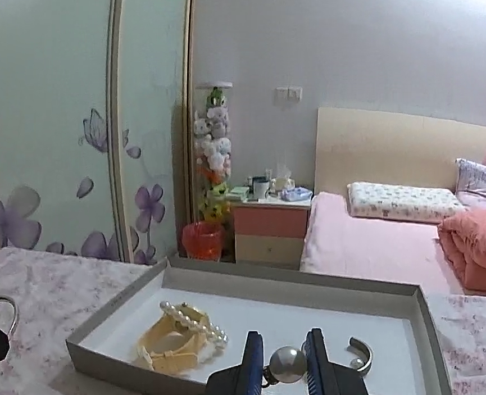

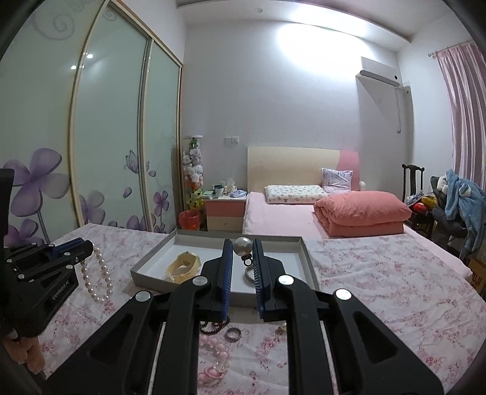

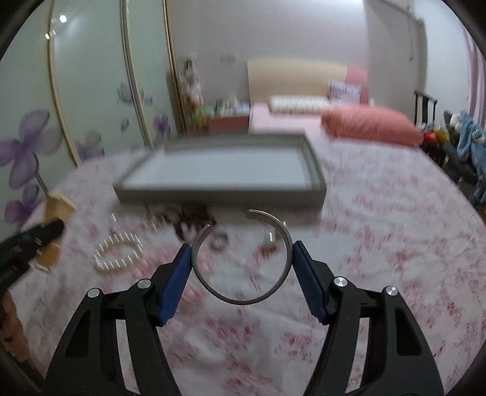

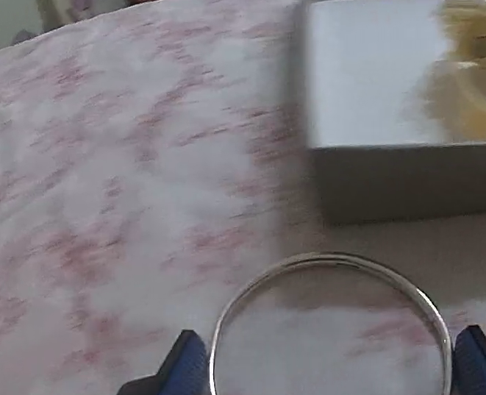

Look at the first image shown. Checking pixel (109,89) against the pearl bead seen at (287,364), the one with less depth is the pearl bead seen at (287,364).
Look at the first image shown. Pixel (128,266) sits 20in from the camera.
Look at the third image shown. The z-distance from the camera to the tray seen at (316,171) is 11in.
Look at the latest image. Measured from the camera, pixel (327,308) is 5in away.
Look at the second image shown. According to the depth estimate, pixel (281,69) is 79in from the camera.
